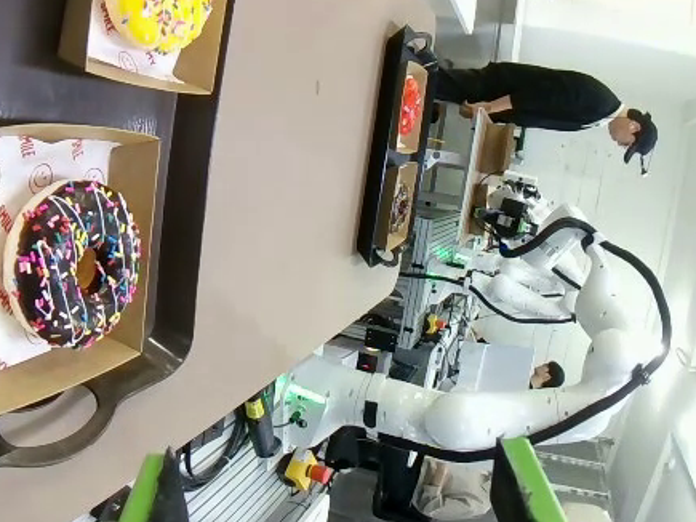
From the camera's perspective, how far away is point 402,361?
2.946 metres

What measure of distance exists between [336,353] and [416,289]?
0.474 metres

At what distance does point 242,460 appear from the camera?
3.283 feet

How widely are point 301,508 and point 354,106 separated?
93.6cm

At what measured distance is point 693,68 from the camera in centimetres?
377.5

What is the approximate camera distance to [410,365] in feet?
9.439

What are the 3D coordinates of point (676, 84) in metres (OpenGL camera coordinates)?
(2.671, 1.453, -4.065)

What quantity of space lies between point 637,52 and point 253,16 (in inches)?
169.12

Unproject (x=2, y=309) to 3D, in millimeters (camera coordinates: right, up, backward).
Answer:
(-192, -26, -282)

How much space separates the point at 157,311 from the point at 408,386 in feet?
2.565

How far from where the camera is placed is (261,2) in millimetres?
499

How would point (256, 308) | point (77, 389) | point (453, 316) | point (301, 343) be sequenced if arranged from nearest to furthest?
1. point (77, 389)
2. point (256, 308)
3. point (301, 343)
4. point (453, 316)

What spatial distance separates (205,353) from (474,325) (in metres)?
2.862

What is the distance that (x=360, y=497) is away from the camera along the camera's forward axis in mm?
4359

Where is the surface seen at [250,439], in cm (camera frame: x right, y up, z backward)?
(-17.5, -31.9, -99.5)

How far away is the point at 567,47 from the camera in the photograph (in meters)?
4.072

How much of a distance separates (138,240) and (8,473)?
0.173 m

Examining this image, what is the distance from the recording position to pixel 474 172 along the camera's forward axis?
8.150ft

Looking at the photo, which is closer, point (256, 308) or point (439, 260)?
point (256, 308)

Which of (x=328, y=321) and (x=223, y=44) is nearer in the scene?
(x=223, y=44)

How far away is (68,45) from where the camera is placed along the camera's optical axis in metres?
0.274

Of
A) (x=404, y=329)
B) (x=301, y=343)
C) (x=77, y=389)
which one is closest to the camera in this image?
(x=77, y=389)
